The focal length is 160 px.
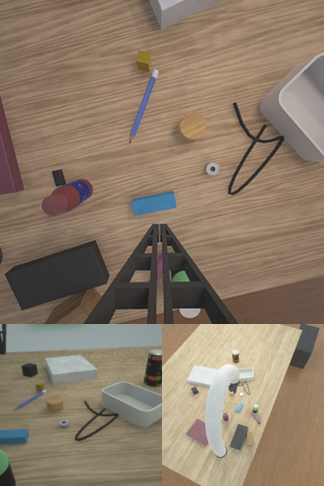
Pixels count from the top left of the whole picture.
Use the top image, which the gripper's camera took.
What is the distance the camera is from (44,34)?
285mm

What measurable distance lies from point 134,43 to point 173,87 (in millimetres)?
105

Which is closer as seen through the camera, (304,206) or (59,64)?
(59,64)

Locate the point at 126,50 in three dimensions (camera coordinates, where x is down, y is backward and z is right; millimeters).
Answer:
(-206, -291, -65)

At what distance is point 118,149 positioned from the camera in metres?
0.306

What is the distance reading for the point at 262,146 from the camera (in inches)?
12.35

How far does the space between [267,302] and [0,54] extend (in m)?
2.039

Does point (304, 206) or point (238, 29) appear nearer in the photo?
point (238, 29)

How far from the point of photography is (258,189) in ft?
1.054

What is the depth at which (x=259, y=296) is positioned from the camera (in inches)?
49.75

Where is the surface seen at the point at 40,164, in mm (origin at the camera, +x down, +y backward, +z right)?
(4, -305, -240)

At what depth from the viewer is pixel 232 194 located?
1.031 feet

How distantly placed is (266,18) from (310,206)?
0.374 m

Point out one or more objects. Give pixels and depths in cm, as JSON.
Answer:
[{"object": "pencil", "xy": [143, 104], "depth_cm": 29.0}, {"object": "bottle", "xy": [67, 197], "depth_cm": 23.6}, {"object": "gear", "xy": [215, 169], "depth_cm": 30.6}, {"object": "block", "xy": [153, 203], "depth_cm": 29.7}, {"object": "plug", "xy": [58, 178], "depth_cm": 29.8}, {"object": "cylinder", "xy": [192, 126], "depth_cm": 27.6}]

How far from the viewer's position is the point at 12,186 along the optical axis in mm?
286

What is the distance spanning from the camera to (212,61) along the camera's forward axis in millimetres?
297

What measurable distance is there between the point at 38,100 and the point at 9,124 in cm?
7.4
